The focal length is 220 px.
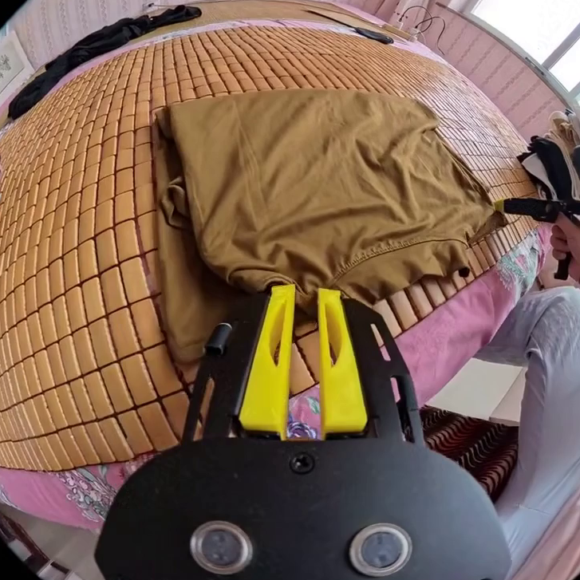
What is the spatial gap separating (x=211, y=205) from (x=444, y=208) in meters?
0.286

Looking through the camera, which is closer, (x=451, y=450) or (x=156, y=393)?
(x=156, y=393)

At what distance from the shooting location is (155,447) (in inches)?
5.72

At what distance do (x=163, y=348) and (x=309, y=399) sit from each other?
0.436 feet

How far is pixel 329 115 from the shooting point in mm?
247

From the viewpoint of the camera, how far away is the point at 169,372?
168mm

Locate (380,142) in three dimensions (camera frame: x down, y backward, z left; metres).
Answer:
(-0.202, -0.251, -0.119)

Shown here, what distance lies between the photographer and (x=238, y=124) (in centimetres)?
21.9

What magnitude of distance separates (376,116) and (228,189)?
10.19 inches

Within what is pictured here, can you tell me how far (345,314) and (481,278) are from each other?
0.279 metres

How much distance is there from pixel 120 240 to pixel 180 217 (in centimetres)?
6.7

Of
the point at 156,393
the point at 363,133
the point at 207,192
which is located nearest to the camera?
the point at 156,393

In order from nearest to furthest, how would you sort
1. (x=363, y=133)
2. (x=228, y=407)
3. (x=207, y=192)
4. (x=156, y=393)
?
(x=228, y=407) → (x=156, y=393) → (x=207, y=192) → (x=363, y=133)

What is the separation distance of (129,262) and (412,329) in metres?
0.286

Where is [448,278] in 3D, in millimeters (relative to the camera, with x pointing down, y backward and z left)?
(-13, -231, -193)

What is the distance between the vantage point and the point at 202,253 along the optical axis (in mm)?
178

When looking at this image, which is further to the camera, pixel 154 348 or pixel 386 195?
pixel 386 195

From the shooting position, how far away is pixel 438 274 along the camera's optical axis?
21.7 centimetres

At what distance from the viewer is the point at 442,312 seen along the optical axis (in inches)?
8.55

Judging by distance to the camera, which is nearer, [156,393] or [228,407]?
[228,407]

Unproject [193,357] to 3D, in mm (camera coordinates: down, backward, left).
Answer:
(55, -172, 80)

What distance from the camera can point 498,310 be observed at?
0.241 metres

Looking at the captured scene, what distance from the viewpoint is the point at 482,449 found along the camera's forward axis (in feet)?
0.817
